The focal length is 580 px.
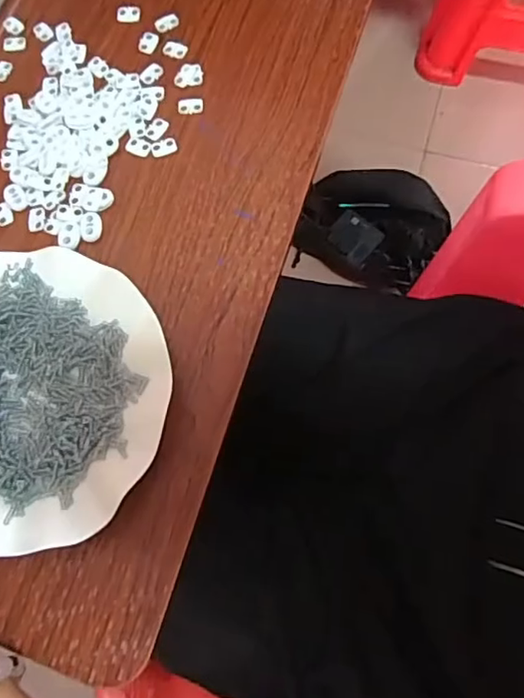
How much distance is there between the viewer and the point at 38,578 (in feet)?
1.096

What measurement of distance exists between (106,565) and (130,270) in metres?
0.188

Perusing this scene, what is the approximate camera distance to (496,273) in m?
0.506

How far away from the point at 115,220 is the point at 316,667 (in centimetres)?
34.3

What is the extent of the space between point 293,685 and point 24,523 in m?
0.231

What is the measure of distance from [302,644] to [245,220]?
29.9 centimetres

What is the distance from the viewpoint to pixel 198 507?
0.338m

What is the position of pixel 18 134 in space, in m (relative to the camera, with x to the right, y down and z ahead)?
(-0.189, -0.165, 0.417)

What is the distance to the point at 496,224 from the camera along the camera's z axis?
1.496 ft

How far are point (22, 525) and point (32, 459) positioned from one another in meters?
0.038

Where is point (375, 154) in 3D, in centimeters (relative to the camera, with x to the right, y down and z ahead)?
(18.9, -34.0, 100.2)

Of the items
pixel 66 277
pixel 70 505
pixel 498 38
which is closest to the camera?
pixel 70 505

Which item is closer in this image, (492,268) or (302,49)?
(302,49)

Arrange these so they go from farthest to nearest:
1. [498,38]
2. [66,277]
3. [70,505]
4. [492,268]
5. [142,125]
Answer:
1. [498,38]
2. [492,268]
3. [142,125]
4. [66,277]
5. [70,505]

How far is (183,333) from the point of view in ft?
1.225

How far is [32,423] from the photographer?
35.0cm

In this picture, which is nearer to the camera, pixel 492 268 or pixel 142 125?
pixel 142 125

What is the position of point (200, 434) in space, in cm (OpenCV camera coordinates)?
(-4.0, 5.1, 35.2)

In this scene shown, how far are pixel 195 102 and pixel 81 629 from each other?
36.2cm

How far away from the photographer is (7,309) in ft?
1.197

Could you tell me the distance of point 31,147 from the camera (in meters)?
0.409

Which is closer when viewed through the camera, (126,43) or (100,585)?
(100,585)

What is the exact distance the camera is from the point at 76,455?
33.9cm
